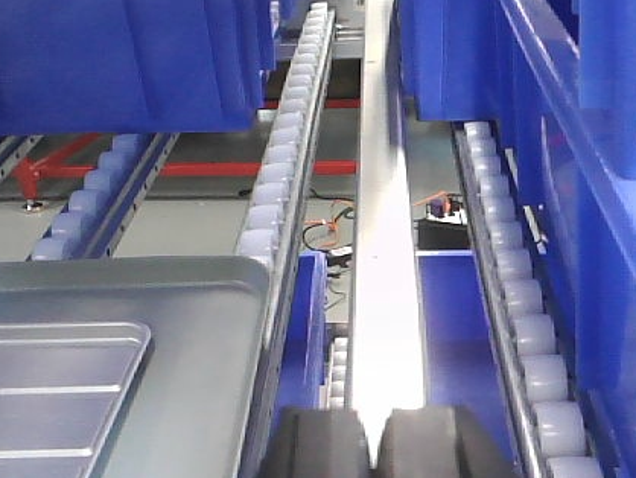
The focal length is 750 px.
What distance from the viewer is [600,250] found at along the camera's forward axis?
1.043 feet

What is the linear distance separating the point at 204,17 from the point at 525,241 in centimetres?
32.1

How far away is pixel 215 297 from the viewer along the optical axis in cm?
45.4

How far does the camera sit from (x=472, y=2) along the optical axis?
0.617m

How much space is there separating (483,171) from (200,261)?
26.0 centimetres

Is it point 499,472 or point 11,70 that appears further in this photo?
point 11,70

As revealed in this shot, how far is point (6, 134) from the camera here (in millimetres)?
712

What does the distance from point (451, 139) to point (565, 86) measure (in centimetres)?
43.4

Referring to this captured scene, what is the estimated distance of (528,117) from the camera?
519 mm

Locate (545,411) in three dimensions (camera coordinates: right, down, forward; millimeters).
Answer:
(117, 89, 382)

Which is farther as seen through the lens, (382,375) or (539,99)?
(539,99)

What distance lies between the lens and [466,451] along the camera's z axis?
0.322 feet

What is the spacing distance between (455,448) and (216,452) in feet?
0.857

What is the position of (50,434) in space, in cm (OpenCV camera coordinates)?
(-12.5, 9.2, 36.4)

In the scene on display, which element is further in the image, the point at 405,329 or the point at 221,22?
the point at 221,22

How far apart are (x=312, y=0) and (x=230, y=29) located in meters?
0.467

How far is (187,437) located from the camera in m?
0.354

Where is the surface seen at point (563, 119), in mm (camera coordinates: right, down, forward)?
(99, -48, 301)

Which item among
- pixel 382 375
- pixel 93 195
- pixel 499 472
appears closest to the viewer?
pixel 499 472

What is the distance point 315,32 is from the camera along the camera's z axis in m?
0.963

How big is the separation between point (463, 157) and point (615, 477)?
0.362 m

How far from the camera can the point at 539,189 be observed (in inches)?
19.20

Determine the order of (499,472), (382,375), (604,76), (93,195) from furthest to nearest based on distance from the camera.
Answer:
(93,195), (382,375), (604,76), (499,472)
